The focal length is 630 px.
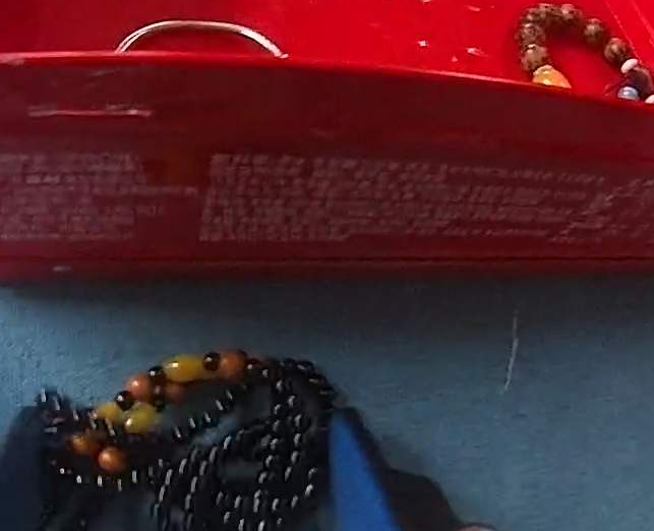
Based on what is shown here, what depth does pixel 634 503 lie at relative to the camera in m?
0.143

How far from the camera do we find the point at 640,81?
0.685ft

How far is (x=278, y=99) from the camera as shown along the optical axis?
8.6 cm

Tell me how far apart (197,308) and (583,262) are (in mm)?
100

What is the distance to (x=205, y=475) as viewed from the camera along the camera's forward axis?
11.1cm

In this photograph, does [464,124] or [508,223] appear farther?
[508,223]

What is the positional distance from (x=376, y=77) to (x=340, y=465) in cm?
7.0

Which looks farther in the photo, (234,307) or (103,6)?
(103,6)

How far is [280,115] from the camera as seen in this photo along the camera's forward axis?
0.089m

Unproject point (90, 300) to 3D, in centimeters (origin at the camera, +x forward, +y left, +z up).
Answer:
(12.6, 5.0, -0.8)

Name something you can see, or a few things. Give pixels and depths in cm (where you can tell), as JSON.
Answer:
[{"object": "thin metal bangle", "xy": [198, 37]}, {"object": "black bead necklace", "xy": [239, 469]}, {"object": "red tin", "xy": [341, 204], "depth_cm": 11.4}, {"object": "brown bead bracelet", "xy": [585, 52]}]

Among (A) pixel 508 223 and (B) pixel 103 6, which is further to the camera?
(B) pixel 103 6

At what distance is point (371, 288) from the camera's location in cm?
14.7

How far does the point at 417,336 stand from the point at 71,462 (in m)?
0.081

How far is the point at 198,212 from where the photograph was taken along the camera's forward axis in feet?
0.357

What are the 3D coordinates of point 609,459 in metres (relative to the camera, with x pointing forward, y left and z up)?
(0.146, -0.076, -0.048)

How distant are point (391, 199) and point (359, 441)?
4.4 centimetres

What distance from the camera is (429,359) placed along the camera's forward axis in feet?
0.470
